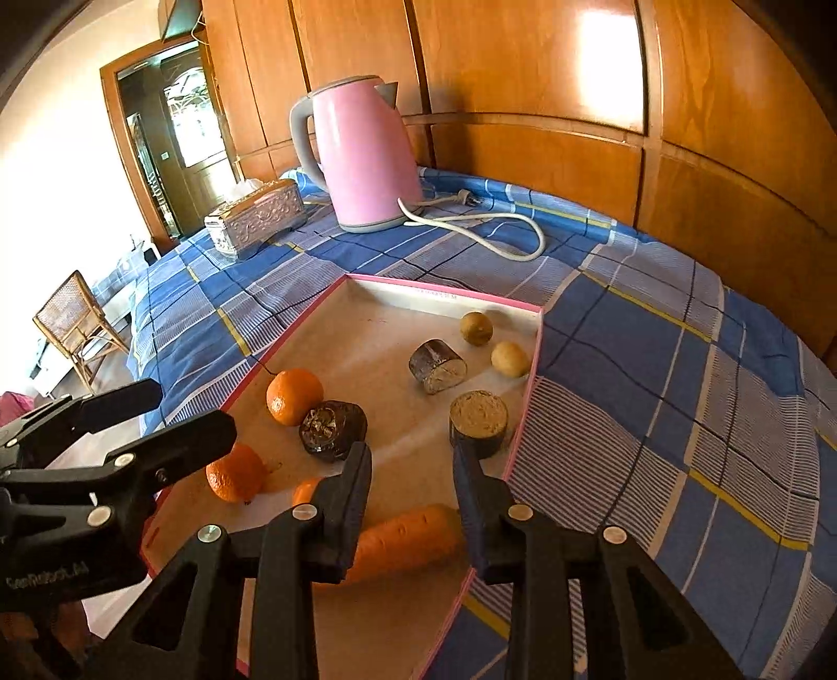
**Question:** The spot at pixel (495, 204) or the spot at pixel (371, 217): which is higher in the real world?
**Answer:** The spot at pixel (371, 217).

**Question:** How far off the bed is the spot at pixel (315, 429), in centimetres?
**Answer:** Around 2.9 cm.

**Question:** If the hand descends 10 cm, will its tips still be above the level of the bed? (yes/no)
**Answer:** No.

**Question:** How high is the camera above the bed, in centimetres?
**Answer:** Around 18.4 cm.

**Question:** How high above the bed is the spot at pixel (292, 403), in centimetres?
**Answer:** Around 3.6 cm.

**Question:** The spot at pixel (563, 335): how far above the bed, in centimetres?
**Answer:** Around 0.0 cm.

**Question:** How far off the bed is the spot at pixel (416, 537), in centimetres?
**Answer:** Around 3.4 cm.

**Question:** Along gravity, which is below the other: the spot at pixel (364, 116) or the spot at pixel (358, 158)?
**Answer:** The spot at pixel (358, 158).

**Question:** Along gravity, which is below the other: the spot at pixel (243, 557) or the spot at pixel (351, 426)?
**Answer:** The spot at pixel (351, 426).

